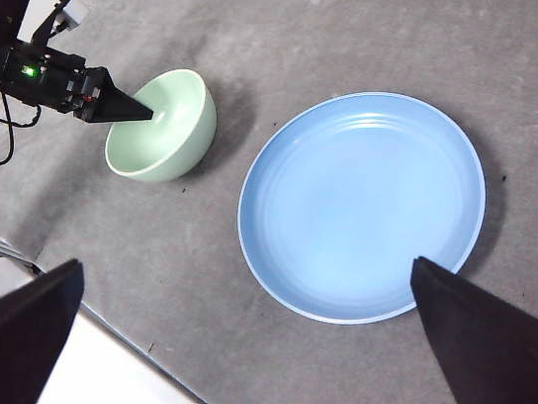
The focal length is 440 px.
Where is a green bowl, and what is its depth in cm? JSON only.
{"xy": [165, 127], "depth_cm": 52.5}
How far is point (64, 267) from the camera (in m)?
0.114
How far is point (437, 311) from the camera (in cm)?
10.7
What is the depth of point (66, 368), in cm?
44.1
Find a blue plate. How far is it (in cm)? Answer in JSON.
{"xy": [363, 207], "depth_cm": 37.0}
